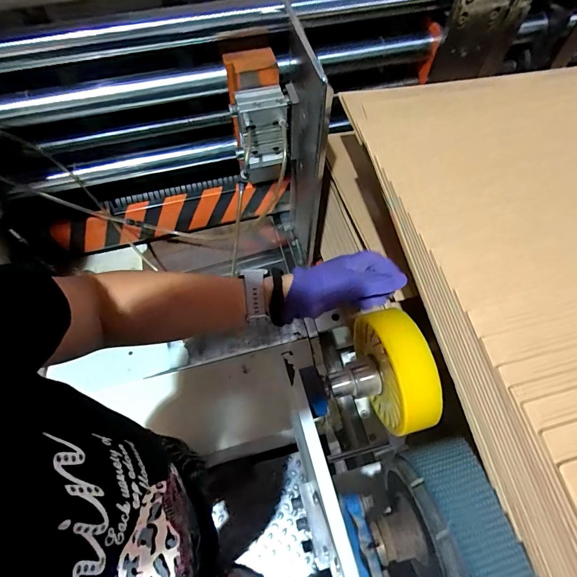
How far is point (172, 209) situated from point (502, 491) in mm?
891

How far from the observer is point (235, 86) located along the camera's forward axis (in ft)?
2.39

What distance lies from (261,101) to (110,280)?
492mm

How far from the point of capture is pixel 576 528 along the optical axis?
299 millimetres

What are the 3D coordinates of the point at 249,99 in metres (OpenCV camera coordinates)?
(-0.075, -0.362, 0.710)

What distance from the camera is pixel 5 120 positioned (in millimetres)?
688

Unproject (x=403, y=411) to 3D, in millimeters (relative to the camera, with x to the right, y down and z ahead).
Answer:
(138, 147, 442)

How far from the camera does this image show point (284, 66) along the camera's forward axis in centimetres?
73.9

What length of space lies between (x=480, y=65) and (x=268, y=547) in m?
1.43

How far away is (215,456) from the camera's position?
3.661ft

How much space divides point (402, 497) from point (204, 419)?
0.60 metres

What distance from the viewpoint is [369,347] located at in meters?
0.50

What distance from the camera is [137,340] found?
404 mm

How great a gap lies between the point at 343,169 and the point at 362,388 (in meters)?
0.49

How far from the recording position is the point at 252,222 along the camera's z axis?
1102mm

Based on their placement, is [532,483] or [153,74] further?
[153,74]

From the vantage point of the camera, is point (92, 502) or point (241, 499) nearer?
point (92, 502)

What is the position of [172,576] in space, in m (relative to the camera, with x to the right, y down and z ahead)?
(-0.077, 0.191, 0.246)

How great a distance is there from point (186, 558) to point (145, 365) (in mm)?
706

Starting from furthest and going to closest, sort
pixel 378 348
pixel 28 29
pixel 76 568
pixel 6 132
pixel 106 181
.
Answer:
1. pixel 106 181
2. pixel 6 132
3. pixel 28 29
4. pixel 378 348
5. pixel 76 568

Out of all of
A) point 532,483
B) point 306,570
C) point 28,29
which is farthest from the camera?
point 306,570

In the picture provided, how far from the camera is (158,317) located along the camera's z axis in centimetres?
38.9

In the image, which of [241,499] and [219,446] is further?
[241,499]
